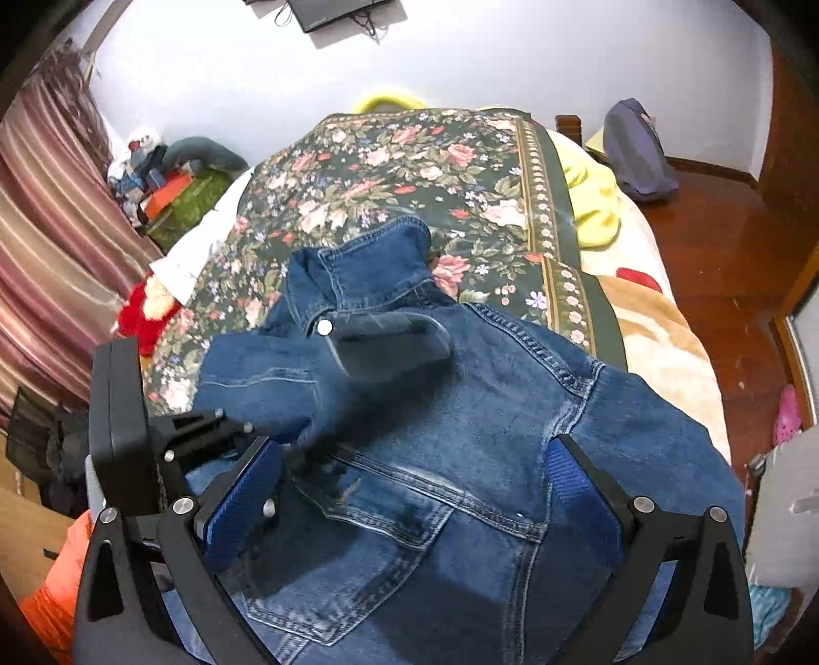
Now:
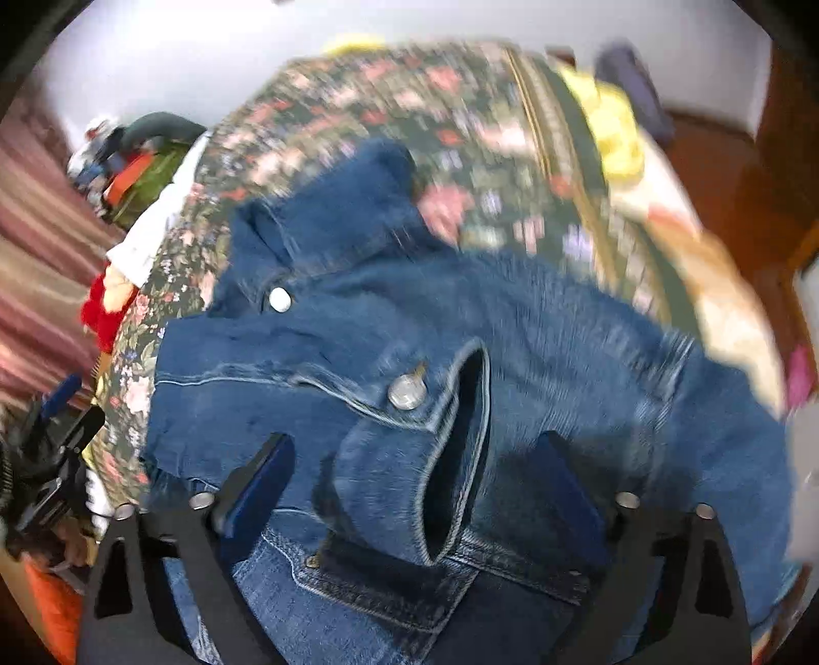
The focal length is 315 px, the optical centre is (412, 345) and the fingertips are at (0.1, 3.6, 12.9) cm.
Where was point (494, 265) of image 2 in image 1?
[478, 312]
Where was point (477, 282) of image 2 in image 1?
[465, 323]
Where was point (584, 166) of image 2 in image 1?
[562, 235]
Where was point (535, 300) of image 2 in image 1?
[500, 335]
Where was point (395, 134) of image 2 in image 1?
[417, 203]
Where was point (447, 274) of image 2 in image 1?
[446, 317]
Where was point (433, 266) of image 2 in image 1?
[438, 311]
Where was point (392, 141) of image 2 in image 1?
[416, 216]
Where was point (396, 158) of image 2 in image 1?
[419, 233]
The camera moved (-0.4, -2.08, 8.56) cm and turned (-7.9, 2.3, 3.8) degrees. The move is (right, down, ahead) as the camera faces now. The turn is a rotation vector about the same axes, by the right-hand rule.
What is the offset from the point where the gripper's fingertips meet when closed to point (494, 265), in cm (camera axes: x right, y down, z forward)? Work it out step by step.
Match in image 1: (478, 312)
Lens distortion: too large to triangulate
Estimated depth ≈ 15.3 cm
Right of the camera ≈ 4.2 cm
Down from the camera ≈ -4.0 cm
From the fingertips = (right, down, depth) - fingertips = (4.2, -4.0, 15.3) - (0.1, 3.6, 12.9) = (4.1, -7.6, 2.4) cm
If I closed now, would that point be between the fingertips? no
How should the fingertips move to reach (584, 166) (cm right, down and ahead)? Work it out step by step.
Match in image 1: (562, 235)
Lens distortion: too large to triangulate
Estimated depth ≈ 21.9 cm
Right of the camera ≈ 15.5 cm
Down from the camera ≈ -16.1 cm
From the fingertips = (right, down, depth) - fingertips = (15.5, -16.1, 21.9) - (0.1, 3.6, 12.9) = (15.4, -19.7, 9.0) cm
If I closed now, would that point be between the fingertips? no
